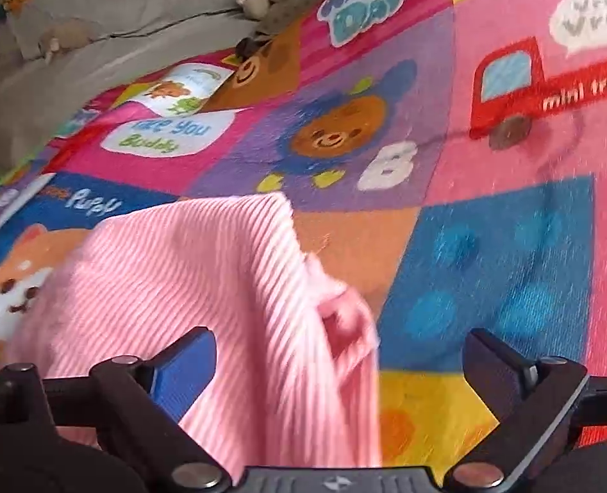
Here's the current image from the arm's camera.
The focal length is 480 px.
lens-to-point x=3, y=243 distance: 15.2 inches
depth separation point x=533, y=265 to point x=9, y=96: 44.7 inches
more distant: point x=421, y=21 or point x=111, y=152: point x=111, y=152
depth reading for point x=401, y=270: 9.2 inches
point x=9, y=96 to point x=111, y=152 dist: 48.7 inches
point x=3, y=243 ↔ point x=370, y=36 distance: 15.8 inches
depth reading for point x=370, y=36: 16.6 inches
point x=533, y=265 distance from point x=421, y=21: 10.6 inches
